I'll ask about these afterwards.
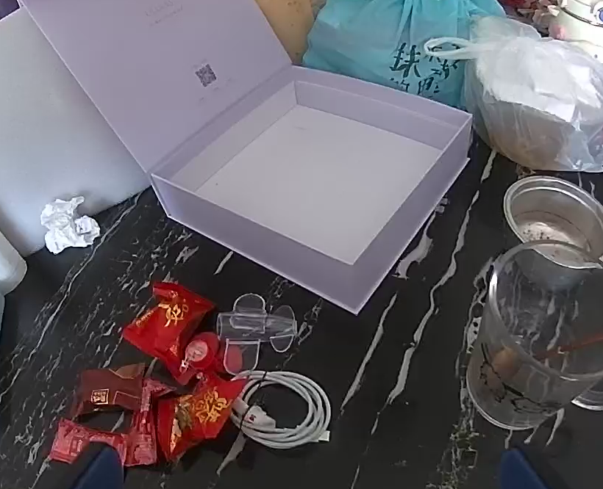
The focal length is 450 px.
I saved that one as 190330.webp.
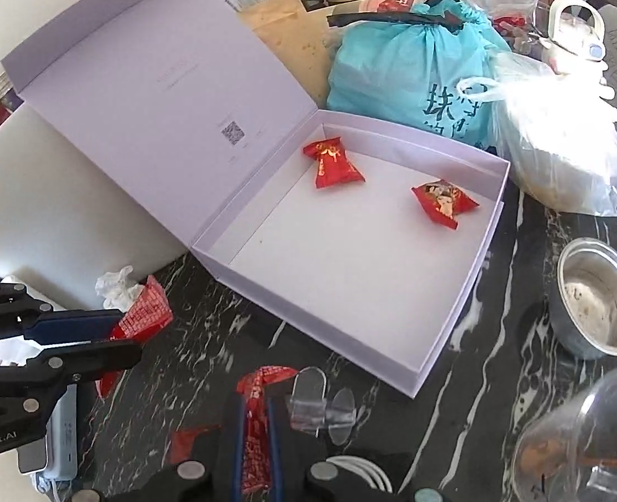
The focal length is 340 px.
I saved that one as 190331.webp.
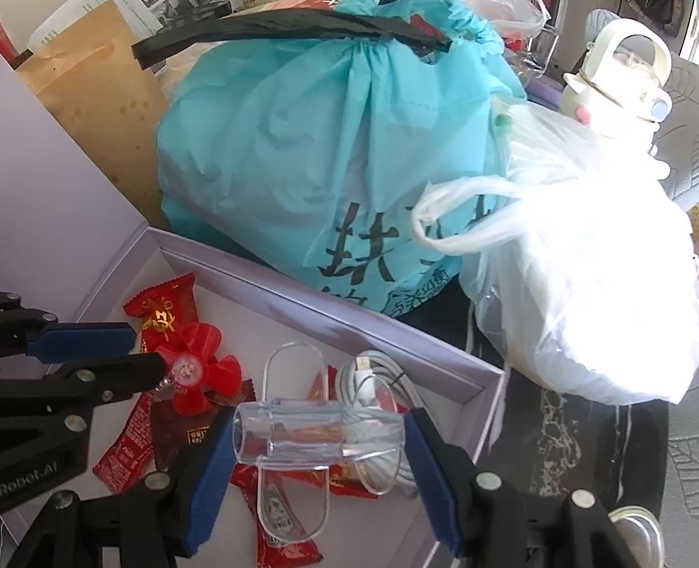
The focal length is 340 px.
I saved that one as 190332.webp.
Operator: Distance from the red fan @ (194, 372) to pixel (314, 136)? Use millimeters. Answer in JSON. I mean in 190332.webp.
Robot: {"estimate_mm": 126}
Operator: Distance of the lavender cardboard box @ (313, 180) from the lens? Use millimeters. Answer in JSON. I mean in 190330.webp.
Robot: {"estimate_mm": 451}
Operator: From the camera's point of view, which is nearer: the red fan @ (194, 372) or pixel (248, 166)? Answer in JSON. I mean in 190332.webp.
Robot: {"estimate": "pixel (248, 166)"}
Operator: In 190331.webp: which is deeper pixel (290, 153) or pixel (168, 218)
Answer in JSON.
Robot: {"estimate": "pixel (290, 153)"}
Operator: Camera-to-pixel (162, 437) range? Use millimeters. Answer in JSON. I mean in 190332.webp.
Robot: {"estimate_mm": 163}
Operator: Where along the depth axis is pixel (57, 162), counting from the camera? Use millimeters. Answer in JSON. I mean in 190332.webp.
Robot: {"estimate_mm": 134}
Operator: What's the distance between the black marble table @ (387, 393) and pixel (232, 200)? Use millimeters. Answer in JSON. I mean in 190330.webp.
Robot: {"estimate_mm": 242}
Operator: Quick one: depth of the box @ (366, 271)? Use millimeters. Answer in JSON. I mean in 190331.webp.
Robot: {"estimate_mm": 310}
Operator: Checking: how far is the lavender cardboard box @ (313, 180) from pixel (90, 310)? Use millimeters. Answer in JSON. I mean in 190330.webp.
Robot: {"estimate_mm": 249}
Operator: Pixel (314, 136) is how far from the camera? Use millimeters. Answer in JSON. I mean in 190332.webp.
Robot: {"estimate_mm": 114}
